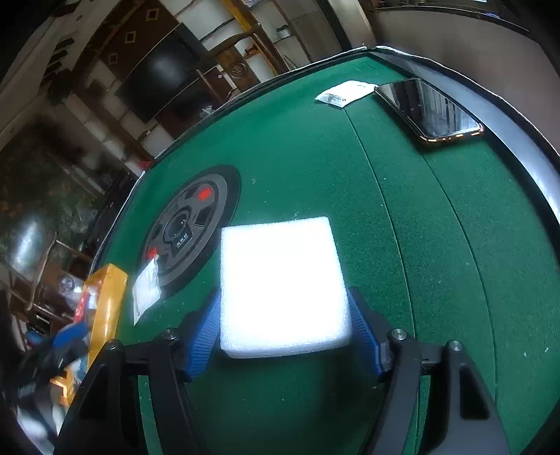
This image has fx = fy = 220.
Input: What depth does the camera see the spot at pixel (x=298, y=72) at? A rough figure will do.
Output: 44cm
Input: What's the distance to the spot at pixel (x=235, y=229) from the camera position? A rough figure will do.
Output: 13cm
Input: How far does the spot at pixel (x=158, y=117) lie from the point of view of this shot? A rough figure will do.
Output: 207cm
